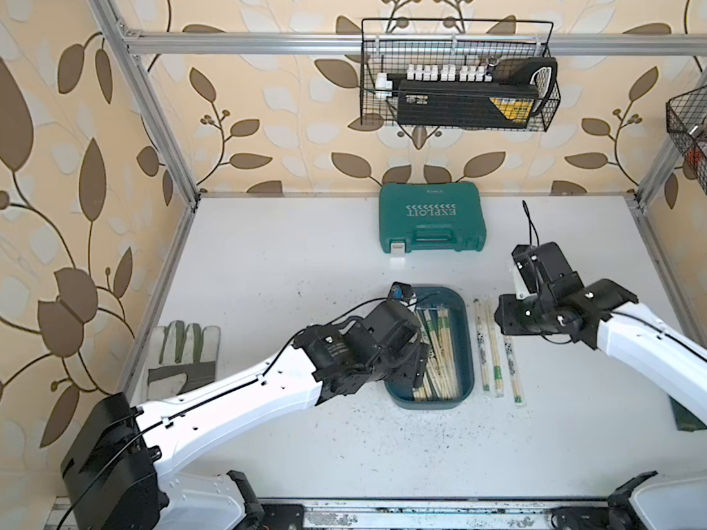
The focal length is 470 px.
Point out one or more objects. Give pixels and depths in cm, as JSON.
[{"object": "green tool case", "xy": [414, 216], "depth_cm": 111.7}]
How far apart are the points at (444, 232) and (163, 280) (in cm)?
67.5
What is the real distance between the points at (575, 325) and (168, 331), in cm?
77.9
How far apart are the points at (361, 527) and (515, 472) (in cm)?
27.5
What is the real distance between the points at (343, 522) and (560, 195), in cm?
92.7
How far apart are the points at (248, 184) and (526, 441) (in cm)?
88.9
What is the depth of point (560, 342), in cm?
72.2
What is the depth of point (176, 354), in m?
0.944
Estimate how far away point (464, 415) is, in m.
0.877
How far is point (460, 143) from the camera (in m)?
1.134
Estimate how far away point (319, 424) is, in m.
0.867
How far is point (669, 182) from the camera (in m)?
1.189
